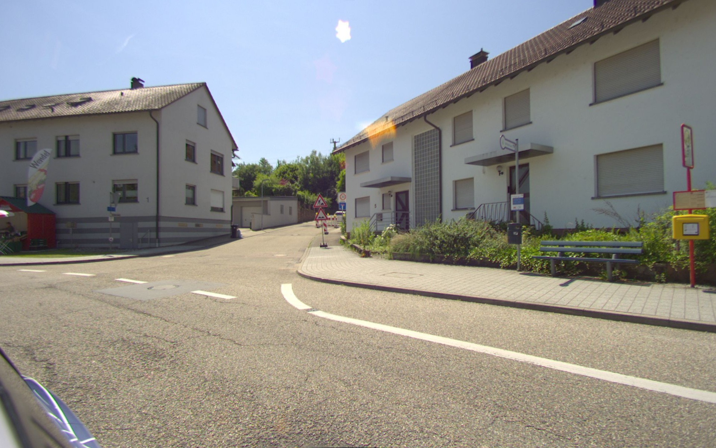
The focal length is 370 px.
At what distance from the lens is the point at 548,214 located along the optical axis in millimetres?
12434

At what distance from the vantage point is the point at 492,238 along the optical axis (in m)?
12.2

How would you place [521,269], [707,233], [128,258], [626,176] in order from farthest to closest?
[128,258] > [626,176] > [521,269] > [707,233]

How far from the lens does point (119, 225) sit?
2167 cm

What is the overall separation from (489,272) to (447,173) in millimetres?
7788

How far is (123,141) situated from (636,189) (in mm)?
24749

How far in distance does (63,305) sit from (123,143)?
696 inches

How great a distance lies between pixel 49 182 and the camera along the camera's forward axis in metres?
22.7

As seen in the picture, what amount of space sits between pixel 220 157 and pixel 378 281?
23.0 m

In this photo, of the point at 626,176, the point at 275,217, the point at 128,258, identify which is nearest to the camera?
the point at 626,176

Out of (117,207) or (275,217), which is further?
(275,217)

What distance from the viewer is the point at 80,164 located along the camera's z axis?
73.2 feet

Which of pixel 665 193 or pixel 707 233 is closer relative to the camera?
pixel 707 233

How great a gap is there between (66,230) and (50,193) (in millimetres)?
2503

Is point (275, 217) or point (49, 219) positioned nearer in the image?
point (49, 219)

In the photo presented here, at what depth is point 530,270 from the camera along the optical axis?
937cm

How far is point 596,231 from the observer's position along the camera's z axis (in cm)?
910

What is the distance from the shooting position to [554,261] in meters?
8.89

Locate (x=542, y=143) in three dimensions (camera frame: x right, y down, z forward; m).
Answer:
(6.45, -2.61, 12.61)

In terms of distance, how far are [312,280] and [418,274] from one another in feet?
9.06

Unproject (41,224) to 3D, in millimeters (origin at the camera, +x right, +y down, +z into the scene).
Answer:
(-17712, 126, 21183)

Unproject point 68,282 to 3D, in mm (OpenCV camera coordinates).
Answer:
(-7930, 1618, 10373)

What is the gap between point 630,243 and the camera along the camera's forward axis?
25.1ft
